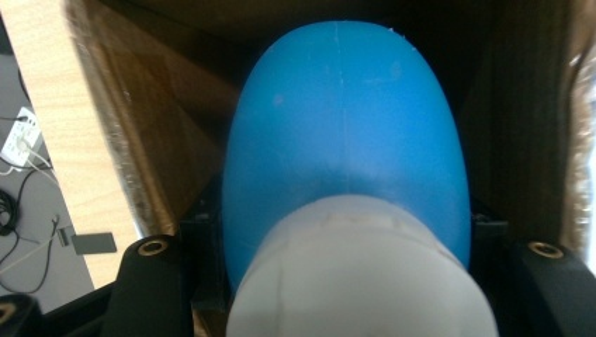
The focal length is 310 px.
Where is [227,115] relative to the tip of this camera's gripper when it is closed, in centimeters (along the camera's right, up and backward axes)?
(-3.9, 3.0, -1.4)

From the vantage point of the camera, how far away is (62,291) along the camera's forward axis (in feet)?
3.828

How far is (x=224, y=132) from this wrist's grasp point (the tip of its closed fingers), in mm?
45

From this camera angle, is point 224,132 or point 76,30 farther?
point 224,132

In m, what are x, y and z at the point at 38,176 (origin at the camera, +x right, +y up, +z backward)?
(-0.898, -0.025, -1.047)

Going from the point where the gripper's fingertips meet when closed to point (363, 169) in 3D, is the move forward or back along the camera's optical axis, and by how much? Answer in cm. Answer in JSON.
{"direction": "back", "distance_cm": 4.8}

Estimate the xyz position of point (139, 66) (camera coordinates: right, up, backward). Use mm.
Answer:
(-41, 26, -78)

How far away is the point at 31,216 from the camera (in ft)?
3.593

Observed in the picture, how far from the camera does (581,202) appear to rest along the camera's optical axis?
6.1cm

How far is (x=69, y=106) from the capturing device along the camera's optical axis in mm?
266

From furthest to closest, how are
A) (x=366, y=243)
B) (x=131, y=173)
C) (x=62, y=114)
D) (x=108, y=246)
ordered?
(x=108, y=246) → (x=62, y=114) → (x=131, y=173) → (x=366, y=243)

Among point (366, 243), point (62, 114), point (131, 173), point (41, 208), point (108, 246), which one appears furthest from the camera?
point (41, 208)

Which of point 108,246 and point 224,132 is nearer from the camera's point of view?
point 224,132

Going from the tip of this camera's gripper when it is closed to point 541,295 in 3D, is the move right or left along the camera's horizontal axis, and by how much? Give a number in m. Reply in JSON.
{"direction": "right", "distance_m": 0.033}

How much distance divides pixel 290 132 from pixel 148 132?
3.8 centimetres

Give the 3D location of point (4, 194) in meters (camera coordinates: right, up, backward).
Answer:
(-1.048, -0.091, -1.083)

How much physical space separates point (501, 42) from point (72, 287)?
1.494m

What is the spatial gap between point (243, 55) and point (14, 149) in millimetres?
1271

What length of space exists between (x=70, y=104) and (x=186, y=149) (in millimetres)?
241

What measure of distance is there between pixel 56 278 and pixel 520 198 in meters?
1.513

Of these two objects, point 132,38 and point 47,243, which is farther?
point 47,243

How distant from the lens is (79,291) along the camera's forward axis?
1.156 m

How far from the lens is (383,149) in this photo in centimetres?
6.7

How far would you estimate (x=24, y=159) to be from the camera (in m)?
1.030

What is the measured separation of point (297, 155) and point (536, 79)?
0.181 feet

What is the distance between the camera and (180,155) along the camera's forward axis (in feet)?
0.303

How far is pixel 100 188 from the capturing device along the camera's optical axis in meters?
0.284
